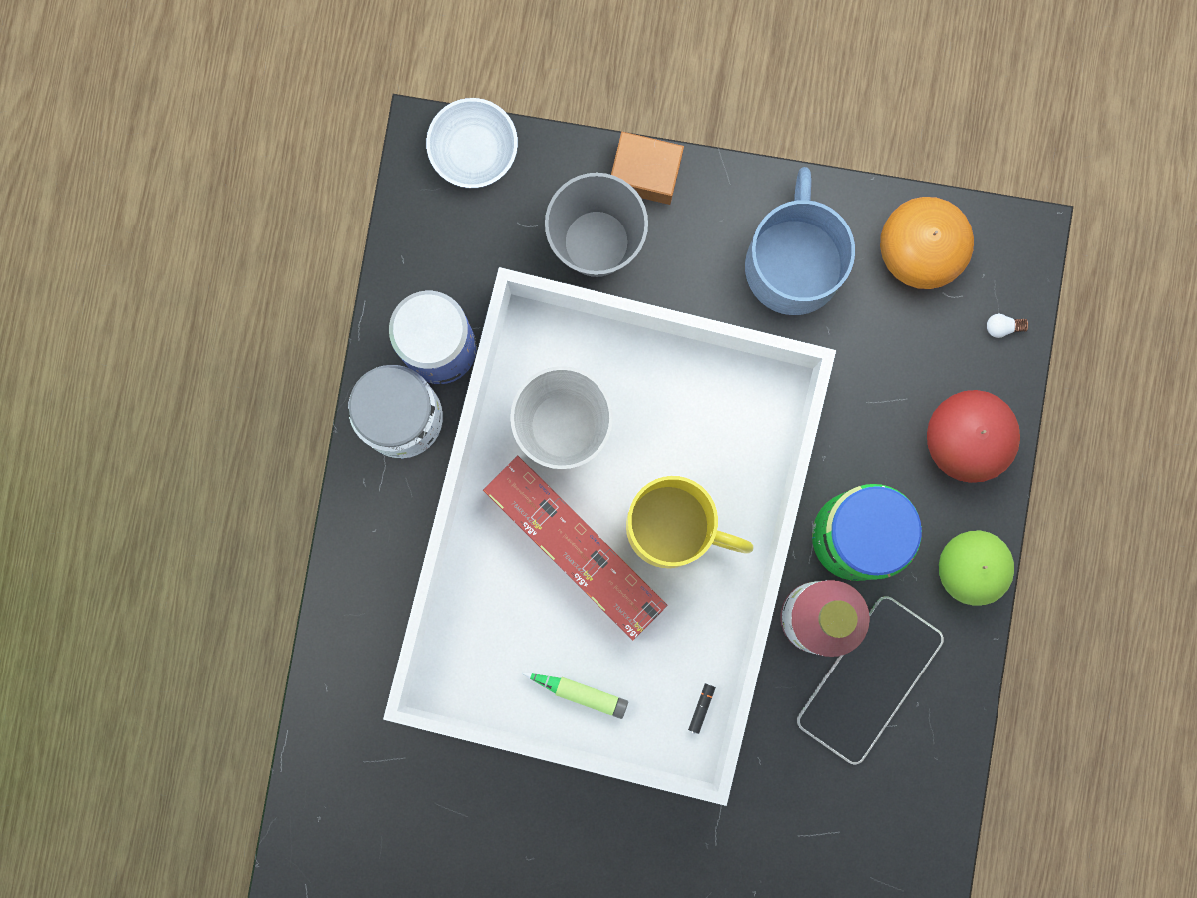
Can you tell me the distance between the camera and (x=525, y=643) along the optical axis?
1677 mm

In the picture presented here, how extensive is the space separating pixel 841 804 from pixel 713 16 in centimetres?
121.4

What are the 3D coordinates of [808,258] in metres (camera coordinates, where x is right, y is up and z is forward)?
(0.190, 0.172, 1.704)

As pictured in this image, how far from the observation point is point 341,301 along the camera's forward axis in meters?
2.46

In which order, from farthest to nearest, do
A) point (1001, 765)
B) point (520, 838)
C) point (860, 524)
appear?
point (1001, 765) > point (520, 838) > point (860, 524)

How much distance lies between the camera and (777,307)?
66.22 inches

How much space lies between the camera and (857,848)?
5.463 feet

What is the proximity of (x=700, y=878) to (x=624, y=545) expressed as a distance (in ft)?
0.99

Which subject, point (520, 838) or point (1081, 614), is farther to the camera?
point (1081, 614)

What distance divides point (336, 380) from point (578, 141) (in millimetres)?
829

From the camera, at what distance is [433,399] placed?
5.291 feet

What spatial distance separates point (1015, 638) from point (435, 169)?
1.12 metres

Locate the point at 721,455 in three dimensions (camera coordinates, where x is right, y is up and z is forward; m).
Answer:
(0.111, -0.006, 1.690)

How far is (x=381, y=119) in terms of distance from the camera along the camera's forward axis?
248.4 centimetres

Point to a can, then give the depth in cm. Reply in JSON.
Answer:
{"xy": [433, 336], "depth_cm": 157.9}

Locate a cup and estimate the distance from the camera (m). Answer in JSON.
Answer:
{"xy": [596, 224], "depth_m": 1.706}

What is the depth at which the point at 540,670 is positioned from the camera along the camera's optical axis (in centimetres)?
167.5

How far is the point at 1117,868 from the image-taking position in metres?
2.40

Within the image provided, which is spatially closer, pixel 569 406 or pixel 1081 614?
pixel 569 406
